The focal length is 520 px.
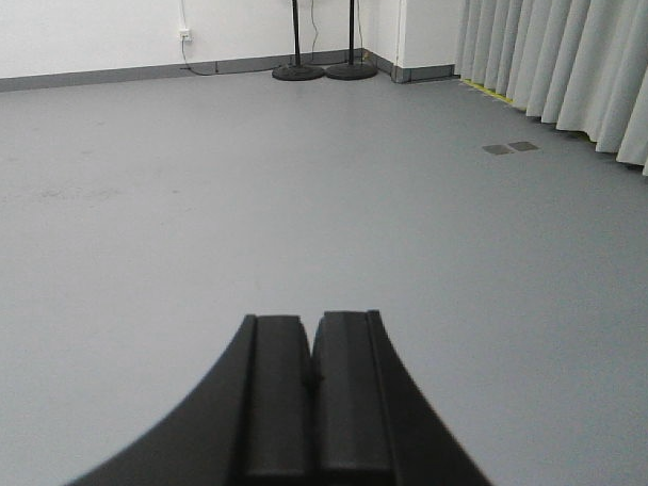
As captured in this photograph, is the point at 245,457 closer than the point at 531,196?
Yes

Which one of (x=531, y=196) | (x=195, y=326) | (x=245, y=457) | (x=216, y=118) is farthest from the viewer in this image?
(x=216, y=118)

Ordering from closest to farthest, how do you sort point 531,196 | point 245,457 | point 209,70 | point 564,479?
point 245,457 < point 564,479 < point 531,196 < point 209,70

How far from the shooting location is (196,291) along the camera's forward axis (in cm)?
159.4

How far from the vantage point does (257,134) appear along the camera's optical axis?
276.9cm

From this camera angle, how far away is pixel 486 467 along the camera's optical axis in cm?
105.9

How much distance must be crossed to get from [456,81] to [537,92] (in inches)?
36.69

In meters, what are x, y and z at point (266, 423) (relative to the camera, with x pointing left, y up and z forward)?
(0.011, -0.035, 0.102)

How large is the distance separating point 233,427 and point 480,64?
3.54 meters

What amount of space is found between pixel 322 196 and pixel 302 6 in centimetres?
231.3

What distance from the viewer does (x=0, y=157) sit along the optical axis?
2.56 m

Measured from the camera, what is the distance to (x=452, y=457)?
0.09 meters

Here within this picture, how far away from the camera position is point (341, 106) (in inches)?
124.67

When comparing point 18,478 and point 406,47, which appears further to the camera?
point 406,47

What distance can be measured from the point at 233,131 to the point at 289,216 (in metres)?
1.03

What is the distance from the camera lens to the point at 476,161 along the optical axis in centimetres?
239.3

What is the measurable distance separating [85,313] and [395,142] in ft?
5.55

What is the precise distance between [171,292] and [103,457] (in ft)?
1.98

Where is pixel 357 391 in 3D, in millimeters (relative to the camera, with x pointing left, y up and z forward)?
(-7, -30, 108)

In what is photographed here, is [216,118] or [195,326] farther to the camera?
[216,118]

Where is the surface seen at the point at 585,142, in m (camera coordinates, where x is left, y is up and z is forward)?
(-1.266, 0.490, 2.568)

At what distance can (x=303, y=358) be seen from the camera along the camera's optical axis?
124mm

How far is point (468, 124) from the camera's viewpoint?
111.02 inches
